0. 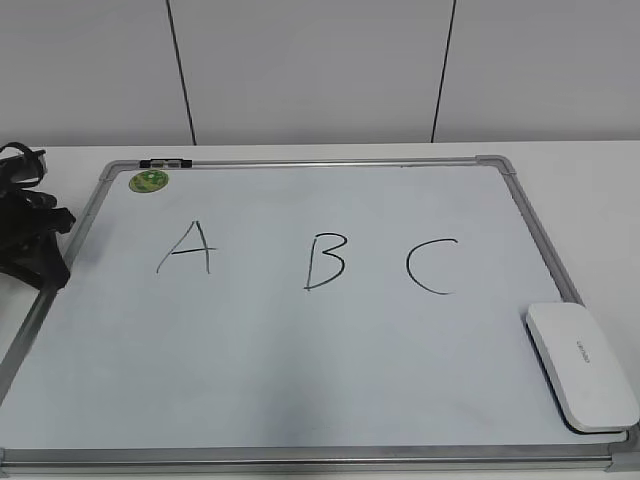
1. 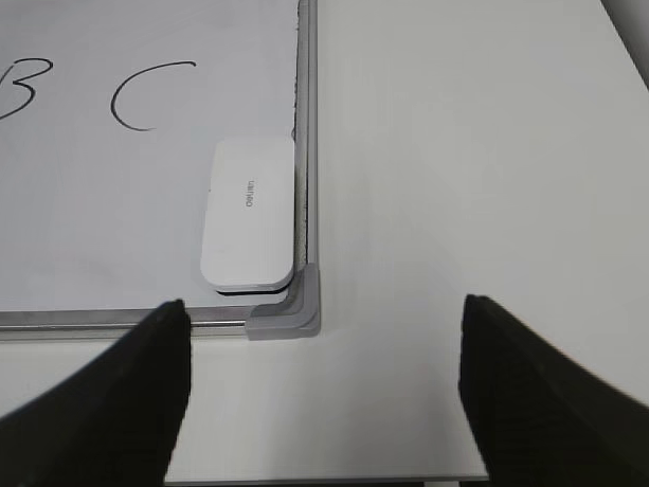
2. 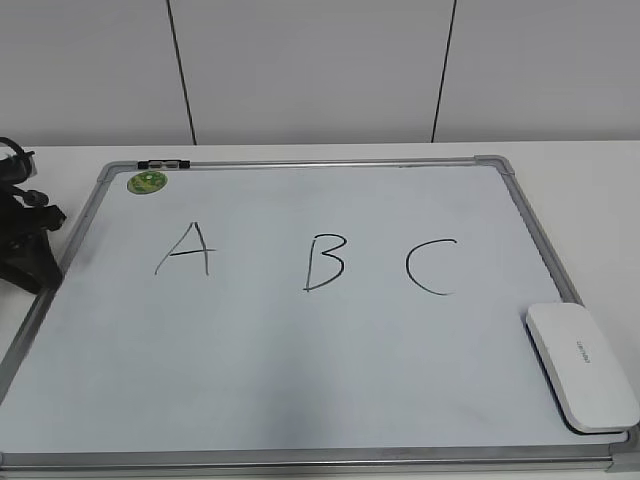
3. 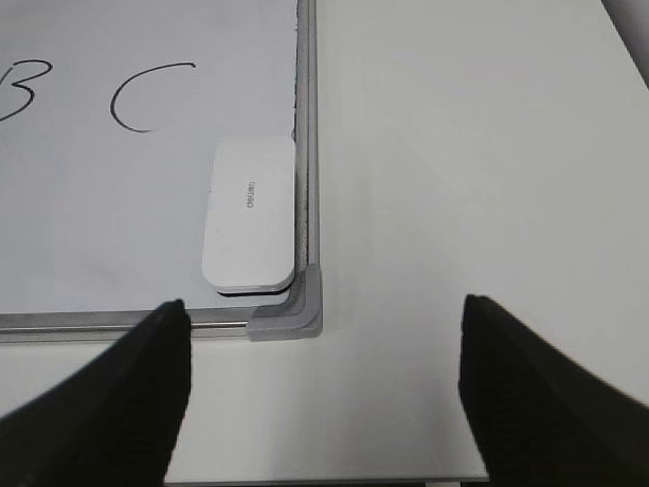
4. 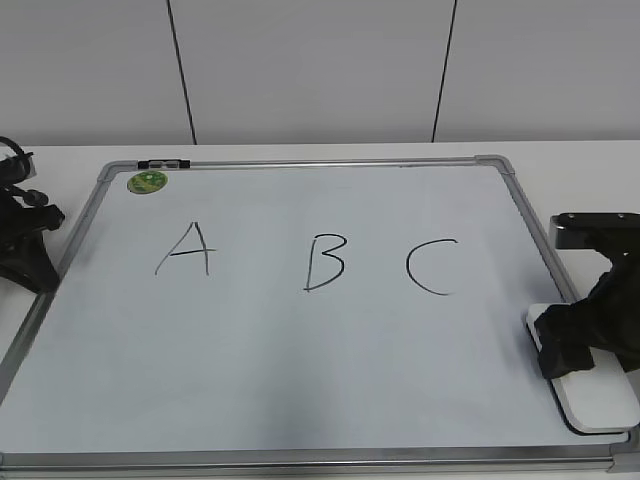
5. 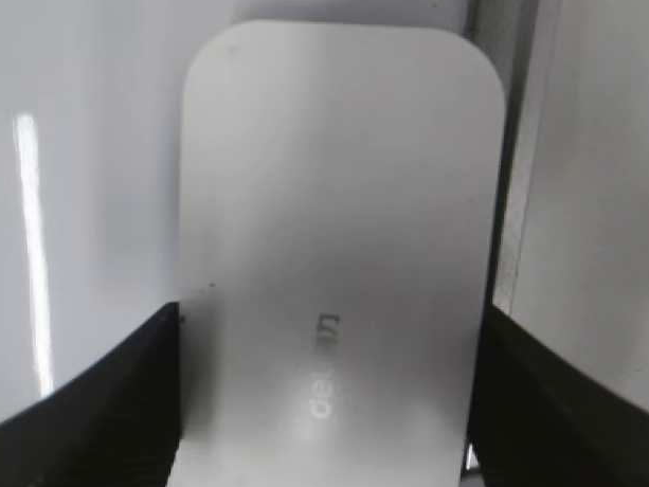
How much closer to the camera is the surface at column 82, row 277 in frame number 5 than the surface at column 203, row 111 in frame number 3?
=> 12.0 in
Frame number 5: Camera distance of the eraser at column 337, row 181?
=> 3.9 in
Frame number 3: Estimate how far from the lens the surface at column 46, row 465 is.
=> 2.5 in
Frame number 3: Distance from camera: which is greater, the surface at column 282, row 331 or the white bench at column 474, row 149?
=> The white bench at column 474, row 149
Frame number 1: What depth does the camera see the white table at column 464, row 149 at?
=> 16.6 in
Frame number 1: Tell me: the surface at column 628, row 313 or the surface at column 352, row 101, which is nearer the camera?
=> The surface at column 628, row 313
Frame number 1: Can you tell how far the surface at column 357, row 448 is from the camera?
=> 12.0 in
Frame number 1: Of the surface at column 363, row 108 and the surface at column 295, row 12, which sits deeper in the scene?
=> The surface at column 295, row 12
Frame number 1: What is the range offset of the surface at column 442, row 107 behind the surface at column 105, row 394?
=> 14.5 in
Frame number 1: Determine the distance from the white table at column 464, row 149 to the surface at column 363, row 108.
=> 3.8 in
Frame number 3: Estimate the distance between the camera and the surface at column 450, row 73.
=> 18.5 in
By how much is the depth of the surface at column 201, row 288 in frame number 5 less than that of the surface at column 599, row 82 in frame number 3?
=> 13.7 in
